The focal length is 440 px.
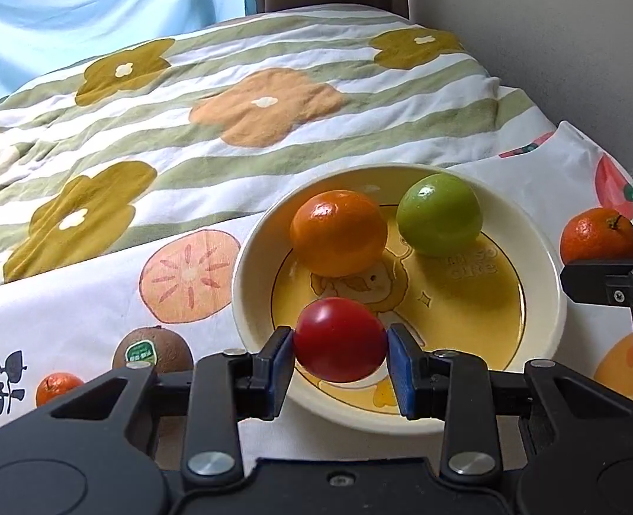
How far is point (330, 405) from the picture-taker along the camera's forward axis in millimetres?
206

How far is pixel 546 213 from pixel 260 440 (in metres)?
0.271

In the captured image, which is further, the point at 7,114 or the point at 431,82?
the point at 7,114

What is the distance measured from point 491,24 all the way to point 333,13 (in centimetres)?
43.7

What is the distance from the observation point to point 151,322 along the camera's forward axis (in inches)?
11.21

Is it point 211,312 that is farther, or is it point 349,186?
point 349,186

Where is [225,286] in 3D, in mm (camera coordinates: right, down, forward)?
(-62, 20, 299)

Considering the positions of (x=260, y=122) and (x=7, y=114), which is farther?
(x=7, y=114)

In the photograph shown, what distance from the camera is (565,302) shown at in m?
0.225

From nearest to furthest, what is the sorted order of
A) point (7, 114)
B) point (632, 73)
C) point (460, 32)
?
point (632, 73) < point (7, 114) < point (460, 32)

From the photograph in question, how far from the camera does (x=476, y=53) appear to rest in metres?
1.073

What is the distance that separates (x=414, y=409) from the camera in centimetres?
10.3

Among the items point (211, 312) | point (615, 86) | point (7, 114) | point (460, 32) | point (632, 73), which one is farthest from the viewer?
point (460, 32)

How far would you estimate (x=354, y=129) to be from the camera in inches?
28.75

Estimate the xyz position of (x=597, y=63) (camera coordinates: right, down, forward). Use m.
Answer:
(0.569, -0.391, 0.703)

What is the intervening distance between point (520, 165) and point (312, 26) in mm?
866

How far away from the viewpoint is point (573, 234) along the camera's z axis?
169mm

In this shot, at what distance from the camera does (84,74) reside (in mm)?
994

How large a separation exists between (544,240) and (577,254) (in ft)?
0.319

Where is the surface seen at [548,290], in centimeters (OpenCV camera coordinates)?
(13.9, 2.1, 24.1)

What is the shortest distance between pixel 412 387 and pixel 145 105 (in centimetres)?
91.7

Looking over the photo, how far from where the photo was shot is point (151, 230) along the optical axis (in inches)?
22.94

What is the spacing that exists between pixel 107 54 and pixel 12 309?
1030mm
